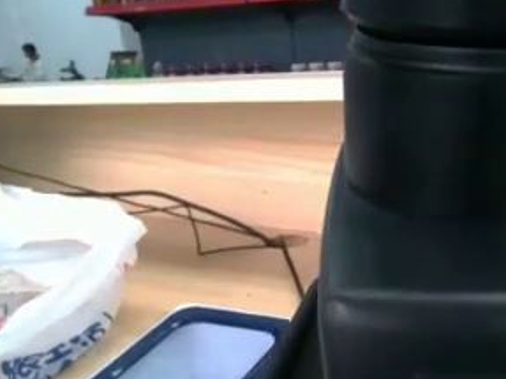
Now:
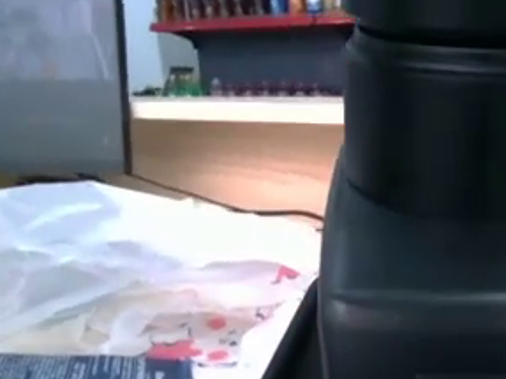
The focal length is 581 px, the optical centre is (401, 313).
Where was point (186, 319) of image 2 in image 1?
[6, 299]
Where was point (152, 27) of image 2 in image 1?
[88, 11]
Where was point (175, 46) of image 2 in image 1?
[122, 30]
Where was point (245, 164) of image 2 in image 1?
[109, 146]
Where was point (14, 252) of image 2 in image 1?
out of view
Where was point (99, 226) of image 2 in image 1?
out of view
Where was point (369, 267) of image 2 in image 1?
on the gripper
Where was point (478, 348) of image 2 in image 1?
on the gripper
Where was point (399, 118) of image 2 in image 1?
on the gripper
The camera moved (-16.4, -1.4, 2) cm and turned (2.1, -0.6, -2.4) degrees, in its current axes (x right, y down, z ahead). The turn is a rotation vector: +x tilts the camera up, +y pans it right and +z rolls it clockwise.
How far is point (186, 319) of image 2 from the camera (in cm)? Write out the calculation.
Match in image 1: (6, 299)
Lens distortion: small
With the camera's turn undone = (6, 299) rotated by (-2.1, 0.6, 2.4) degrees = (16, 304)
Shift in x = 16 - 186 = -170 px
Pixels from centre = 16 - 401 = -385 px
Depth = (focal length * move right - pixels from centre * move ahead) / shift = (581 * (-16.4) - (-385) * 2) / (-170) = (-9528.4 - (-770)) / (-170) = -8758.4 / (-170) = 51.5 cm
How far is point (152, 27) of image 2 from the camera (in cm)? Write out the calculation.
Match in image 1: (88, 11)
Lens distortion: too large to triangulate
Depth by eye ~ 229.3 cm
